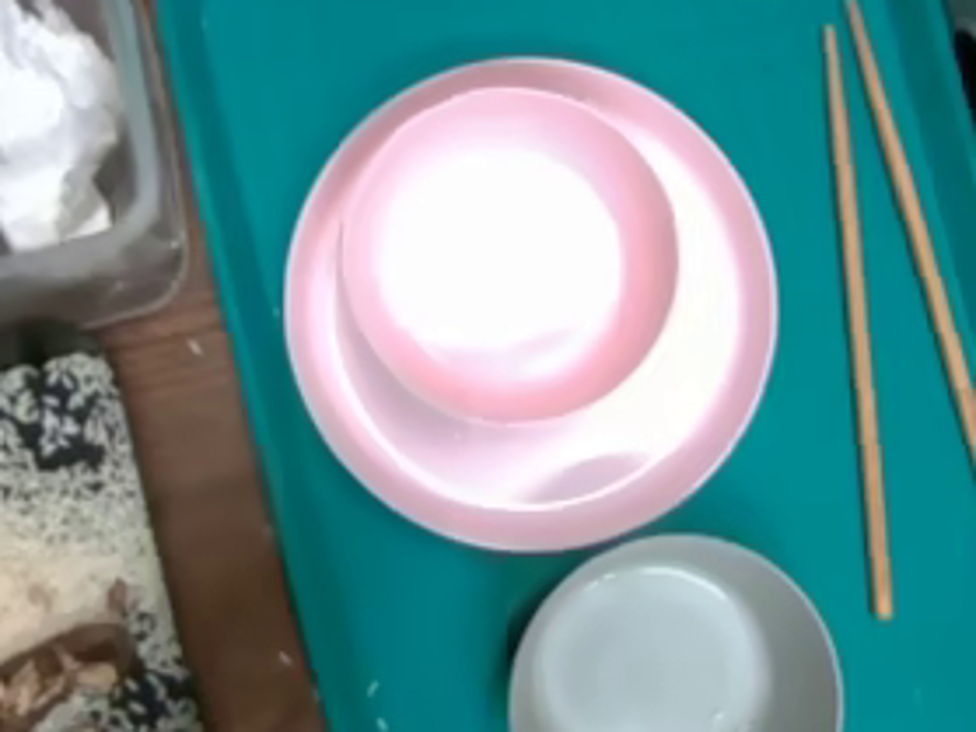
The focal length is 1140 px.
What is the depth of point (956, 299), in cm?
46.6
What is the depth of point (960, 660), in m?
0.460
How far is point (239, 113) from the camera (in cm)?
44.5
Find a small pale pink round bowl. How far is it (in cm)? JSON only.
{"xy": [512, 232], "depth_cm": 44.0}
